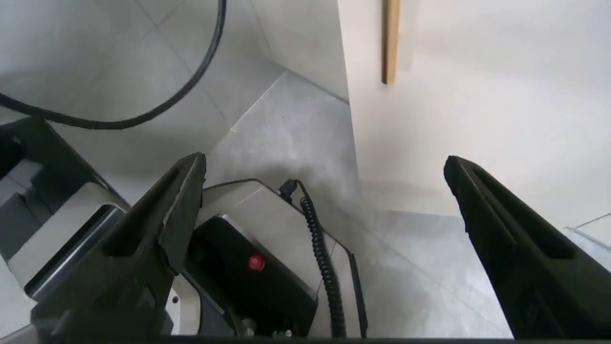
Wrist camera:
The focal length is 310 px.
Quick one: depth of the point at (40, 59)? 53.5 cm
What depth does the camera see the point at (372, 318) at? 70.9 cm
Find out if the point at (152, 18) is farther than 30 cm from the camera yes
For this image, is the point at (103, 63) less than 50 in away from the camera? yes
